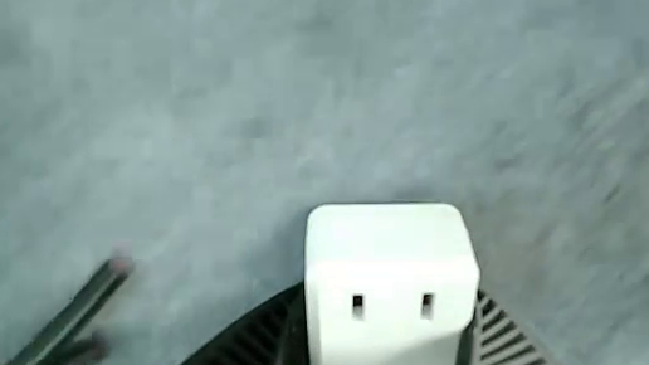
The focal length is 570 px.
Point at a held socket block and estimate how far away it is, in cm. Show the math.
Position in the image: (390, 314)
Endpoints: (306, 320), (472, 320)
Size in pixels = 472 - 306 = 166 px
Physical size ≈ 3.1 cm
Distance from the camera = focal length * physical size / size in pixels = 570 * 3.1 / 166 = 10.6 cm
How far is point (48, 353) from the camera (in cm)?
11.7
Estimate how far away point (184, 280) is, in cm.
11.7
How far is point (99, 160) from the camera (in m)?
0.099
